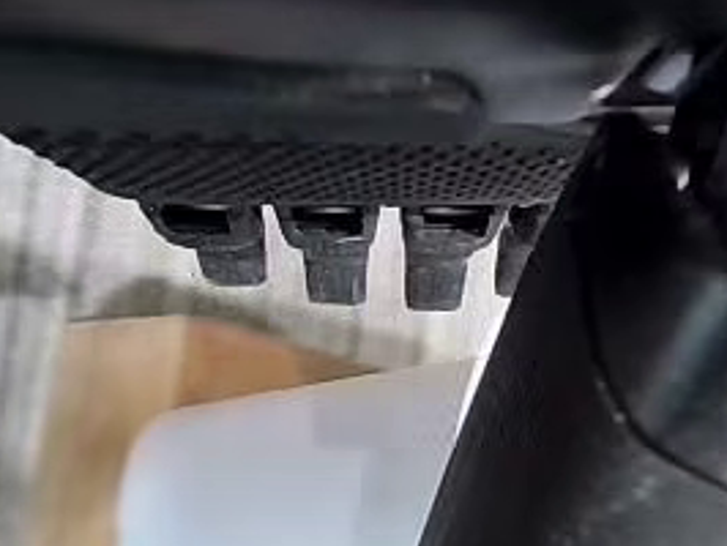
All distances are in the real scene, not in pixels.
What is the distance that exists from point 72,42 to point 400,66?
23mm

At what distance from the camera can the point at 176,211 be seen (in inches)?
5.42

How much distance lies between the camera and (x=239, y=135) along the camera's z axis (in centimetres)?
7.1

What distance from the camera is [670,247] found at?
0.061 meters

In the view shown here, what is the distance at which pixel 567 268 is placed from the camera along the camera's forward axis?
0.068m

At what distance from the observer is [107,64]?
0.201 feet

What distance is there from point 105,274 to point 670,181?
1.973 feet

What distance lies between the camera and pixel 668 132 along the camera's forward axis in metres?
0.064

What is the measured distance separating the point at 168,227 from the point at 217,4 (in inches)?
3.75

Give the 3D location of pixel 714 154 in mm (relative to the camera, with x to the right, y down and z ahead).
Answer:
(26, -9, 60)

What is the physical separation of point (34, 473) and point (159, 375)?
11.8 cm

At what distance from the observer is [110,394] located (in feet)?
1.940

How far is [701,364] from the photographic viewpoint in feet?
0.197

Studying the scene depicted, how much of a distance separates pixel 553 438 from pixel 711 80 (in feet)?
0.100

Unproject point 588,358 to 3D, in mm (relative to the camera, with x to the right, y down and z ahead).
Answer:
(18, 7, 66)

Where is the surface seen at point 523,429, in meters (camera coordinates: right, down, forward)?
(0.014, 0.014, 0.071)

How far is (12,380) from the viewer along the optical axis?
0.585 metres

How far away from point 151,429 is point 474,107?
1.539ft
